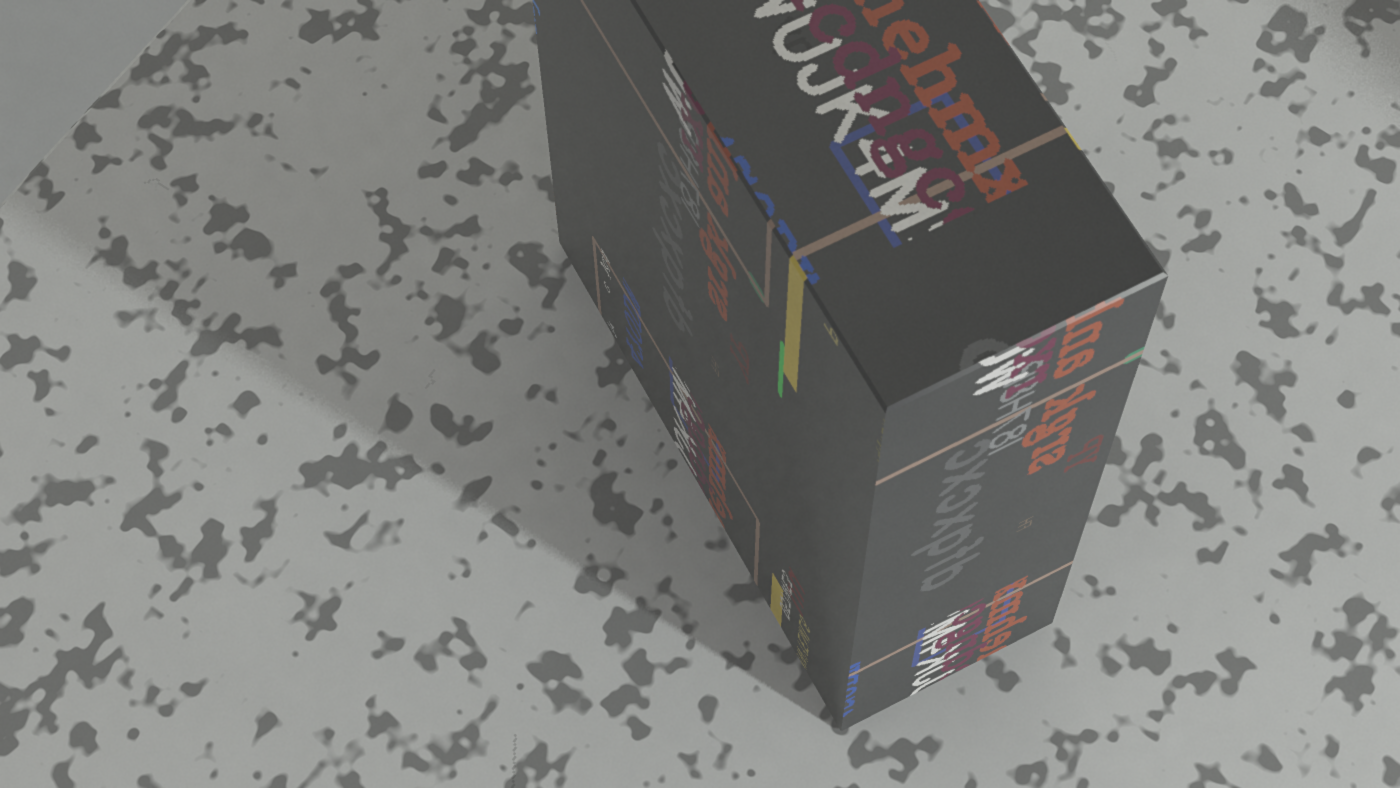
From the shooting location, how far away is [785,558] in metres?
0.635

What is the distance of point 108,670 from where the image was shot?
67.5cm

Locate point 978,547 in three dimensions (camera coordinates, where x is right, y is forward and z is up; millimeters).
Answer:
(64, 592, -35)

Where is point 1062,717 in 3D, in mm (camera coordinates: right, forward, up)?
(93, 669, -83)

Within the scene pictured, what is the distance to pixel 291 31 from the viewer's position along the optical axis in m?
0.760

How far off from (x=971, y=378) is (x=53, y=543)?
29.8cm

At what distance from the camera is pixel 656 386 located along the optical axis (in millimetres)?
690

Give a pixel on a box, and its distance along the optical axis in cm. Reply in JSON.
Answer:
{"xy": [855, 306], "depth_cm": 50.2}

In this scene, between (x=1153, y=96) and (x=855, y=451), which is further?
(x=1153, y=96)

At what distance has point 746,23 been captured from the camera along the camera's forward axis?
0.530 metres

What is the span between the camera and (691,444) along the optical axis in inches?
26.82

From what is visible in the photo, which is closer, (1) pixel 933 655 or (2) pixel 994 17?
(1) pixel 933 655

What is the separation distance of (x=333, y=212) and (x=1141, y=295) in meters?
0.298

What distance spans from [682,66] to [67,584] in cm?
25.7

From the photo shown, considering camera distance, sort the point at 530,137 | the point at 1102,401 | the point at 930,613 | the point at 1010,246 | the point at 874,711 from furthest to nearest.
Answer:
the point at 530,137 > the point at 874,711 > the point at 930,613 > the point at 1102,401 > the point at 1010,246

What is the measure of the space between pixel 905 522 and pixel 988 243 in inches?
2.88

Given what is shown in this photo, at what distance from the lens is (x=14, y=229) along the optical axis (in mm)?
732

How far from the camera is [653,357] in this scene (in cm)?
67.7
